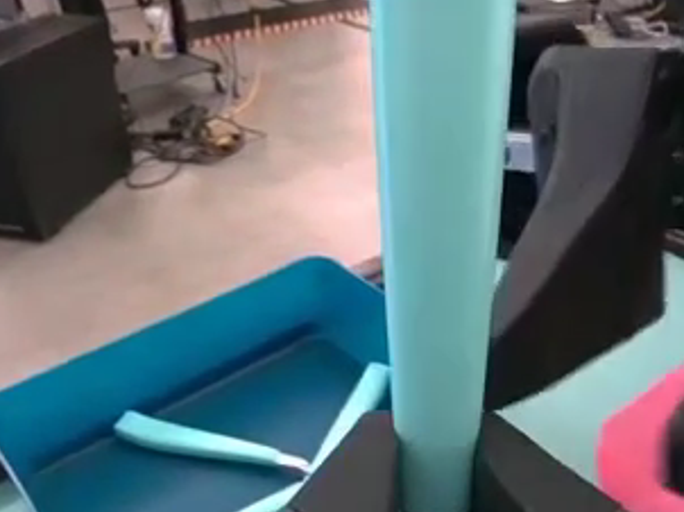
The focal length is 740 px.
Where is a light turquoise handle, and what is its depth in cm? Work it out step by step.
Position in the image: (159, 436)
Opposite edges: (117, 424), (281, 466)
Size in pixels = sqrt((281 - 117)^2 + (466 - 424)^2) = 169 px
Real size ≈ 11.2 cm
Depth = focal length * real size / size in pixels = 740 * 11.2 / 169 = 49.0 cm
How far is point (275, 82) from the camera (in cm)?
360.4
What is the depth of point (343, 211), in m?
2.54
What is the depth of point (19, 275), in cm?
227.0
